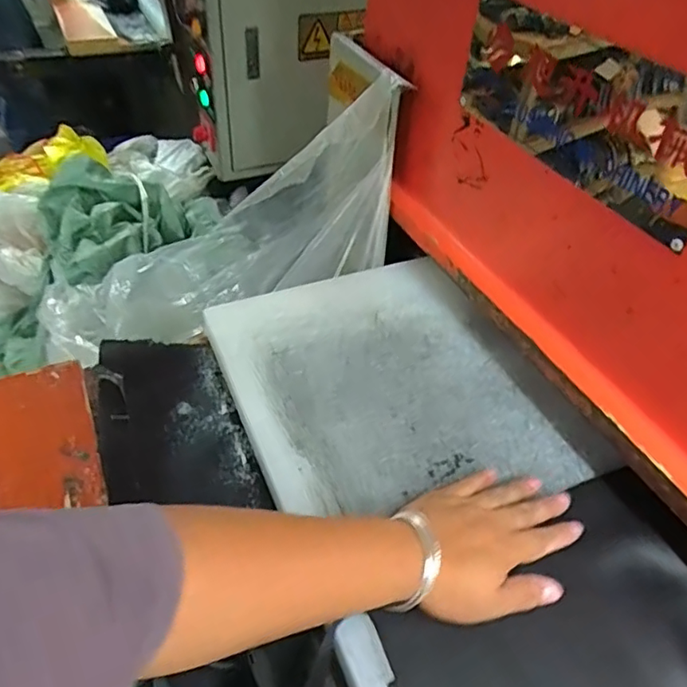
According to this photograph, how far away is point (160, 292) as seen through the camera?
2.703ft

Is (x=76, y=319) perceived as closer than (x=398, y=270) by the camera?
No

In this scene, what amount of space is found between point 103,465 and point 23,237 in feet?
2.619

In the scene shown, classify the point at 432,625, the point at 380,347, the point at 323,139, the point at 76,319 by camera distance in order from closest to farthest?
the point at 432,625, the point at 380,347, the point at 323,139, the point at 76,319

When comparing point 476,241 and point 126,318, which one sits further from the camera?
point 126,318

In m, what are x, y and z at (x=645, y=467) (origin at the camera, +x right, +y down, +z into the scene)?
(0.241, 0.099, 0.448)

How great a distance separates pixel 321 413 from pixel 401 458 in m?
0.086

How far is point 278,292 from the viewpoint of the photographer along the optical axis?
65.7 cm

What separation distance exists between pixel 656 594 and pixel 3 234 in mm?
1238

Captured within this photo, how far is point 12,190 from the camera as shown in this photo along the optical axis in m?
1.098

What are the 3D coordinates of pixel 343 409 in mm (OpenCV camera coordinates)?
(0, 63, 541)

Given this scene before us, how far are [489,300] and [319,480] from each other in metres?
0.253

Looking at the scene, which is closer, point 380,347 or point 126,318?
point 380,347

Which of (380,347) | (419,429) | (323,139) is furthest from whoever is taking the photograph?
(323,139)

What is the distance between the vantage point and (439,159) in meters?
0.626

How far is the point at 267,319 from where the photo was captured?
2.048ft

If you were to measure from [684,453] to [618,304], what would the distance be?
0.122m

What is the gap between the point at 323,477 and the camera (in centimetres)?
49.2

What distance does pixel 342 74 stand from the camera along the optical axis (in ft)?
2.410

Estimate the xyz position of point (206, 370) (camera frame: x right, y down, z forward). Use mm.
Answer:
(-148, 30, 608)

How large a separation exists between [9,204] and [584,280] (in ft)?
3.504

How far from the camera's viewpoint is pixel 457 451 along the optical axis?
1.707ft

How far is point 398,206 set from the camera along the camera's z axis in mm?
685
